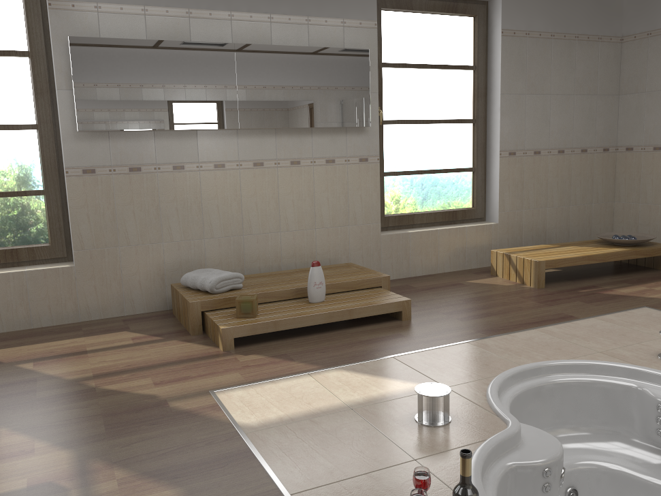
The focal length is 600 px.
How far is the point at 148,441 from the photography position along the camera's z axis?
2.40m

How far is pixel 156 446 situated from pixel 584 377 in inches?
82.1

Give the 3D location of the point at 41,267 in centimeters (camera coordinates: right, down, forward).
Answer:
(-197, 13, 409)

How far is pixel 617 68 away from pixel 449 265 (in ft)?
8.82

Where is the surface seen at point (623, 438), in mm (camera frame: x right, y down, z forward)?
(1447, 939, 2989)

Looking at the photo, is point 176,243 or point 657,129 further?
point 657,129

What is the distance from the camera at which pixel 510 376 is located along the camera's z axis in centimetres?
294

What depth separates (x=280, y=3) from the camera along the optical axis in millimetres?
4511

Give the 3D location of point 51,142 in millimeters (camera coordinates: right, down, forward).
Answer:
(-1911, -720, 4115)

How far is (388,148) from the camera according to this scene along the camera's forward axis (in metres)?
5.28

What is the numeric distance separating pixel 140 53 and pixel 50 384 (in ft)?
7.39

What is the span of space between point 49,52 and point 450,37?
3.30m

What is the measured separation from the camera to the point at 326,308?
3799mm

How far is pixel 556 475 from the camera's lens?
2.30m

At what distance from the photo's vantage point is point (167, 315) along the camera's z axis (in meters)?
4.28

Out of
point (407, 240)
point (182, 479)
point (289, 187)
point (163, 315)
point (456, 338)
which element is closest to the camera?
point (182, 479)

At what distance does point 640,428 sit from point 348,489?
171 cm

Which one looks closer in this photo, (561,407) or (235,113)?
(561,407)

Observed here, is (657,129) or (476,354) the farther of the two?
(657,129)

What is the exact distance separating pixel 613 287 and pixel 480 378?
233 centimetres

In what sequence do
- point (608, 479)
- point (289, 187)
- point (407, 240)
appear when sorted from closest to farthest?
1. point (608, 479)
2. point (289, 187)
3. point (407, 240)

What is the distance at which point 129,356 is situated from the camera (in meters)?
3.43

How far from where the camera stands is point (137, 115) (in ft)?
13.4
